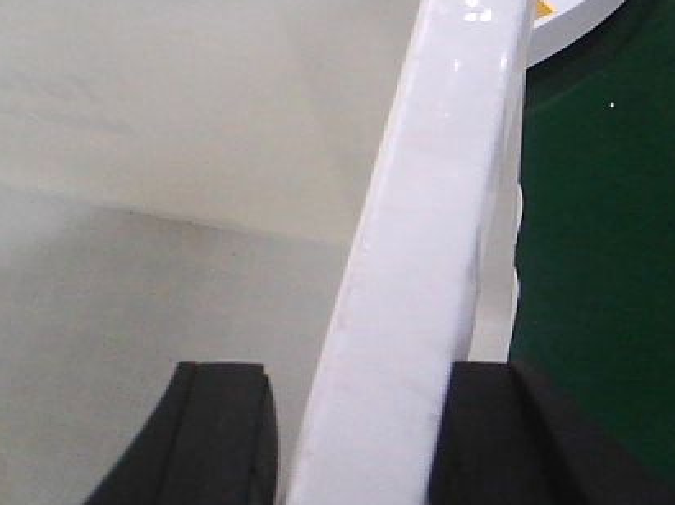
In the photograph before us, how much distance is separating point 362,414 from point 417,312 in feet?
0.053

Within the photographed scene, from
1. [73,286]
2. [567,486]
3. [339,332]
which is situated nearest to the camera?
[567,486]

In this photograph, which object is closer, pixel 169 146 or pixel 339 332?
pixel 339 332

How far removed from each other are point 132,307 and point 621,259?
0.281 m

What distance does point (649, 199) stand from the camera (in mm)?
493

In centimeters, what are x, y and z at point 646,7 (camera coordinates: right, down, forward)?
(22.2, -17.7, 57.3)

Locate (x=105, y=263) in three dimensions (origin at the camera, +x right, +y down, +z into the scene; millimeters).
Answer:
(-103, 5, 363)

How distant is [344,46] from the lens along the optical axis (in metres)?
0.236

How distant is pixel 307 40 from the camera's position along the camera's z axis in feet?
0.776

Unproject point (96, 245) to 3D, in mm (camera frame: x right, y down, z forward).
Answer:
(-108, -4, 368)

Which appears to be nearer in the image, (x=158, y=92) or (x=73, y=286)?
(x=158, y=92)

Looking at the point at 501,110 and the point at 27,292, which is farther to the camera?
the point at 27,292

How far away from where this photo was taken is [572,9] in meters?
0.504

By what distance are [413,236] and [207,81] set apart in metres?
0.168

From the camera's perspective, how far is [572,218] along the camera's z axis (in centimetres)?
48.8

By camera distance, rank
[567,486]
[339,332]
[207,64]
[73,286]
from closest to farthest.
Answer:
[567,486]
[339,332]
[207,64]
[73,286]

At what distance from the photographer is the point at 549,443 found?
90 millimetres

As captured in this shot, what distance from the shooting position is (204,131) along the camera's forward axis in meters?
0.293

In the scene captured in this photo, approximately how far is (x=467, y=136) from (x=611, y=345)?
35.9 cm

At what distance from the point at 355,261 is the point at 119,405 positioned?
24.9cm

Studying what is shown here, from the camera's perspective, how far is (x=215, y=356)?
33.9 centimetres

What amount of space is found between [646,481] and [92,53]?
22.9 cm

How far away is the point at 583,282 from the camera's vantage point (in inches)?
18.39
